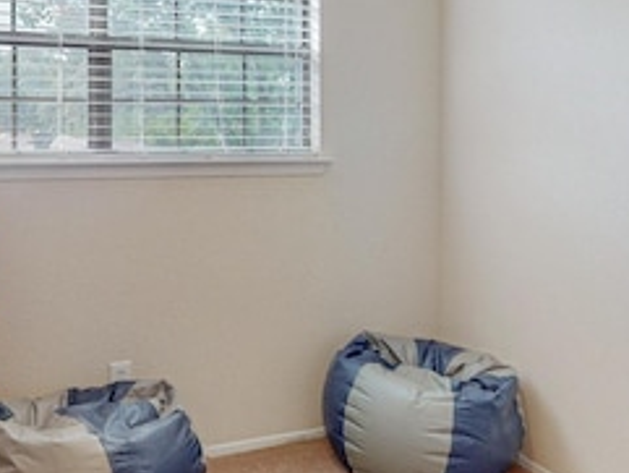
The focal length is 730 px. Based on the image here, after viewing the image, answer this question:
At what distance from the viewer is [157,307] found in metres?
2.96

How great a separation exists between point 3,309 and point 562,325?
2.10 meters

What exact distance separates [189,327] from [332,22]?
1462 millimetres

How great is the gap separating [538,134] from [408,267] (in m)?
0.89

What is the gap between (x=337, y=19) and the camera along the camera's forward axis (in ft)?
10.5

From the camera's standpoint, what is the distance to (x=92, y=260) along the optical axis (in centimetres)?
280

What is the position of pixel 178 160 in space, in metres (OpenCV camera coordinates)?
(-0.57, -0.32, 2.92)

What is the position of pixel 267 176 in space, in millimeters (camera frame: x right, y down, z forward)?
(-218, -272, 3124)

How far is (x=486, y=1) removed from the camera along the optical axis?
3169mm

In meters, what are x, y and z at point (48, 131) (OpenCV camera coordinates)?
(-1.04, -0.41, 2.70)

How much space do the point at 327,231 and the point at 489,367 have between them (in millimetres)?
846

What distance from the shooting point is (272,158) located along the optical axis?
10.2 feet

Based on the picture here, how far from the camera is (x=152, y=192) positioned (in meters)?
2.88

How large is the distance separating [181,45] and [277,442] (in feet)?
5.73

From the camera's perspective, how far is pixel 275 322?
3.23m

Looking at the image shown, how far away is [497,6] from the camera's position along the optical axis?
10.2 ft

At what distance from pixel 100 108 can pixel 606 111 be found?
1.88m

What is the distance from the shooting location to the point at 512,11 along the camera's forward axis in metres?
3.04
